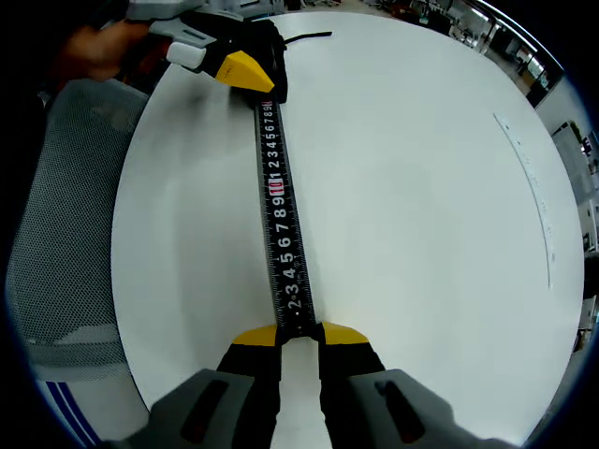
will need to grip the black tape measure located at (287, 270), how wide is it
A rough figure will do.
Just about 0.02 m.

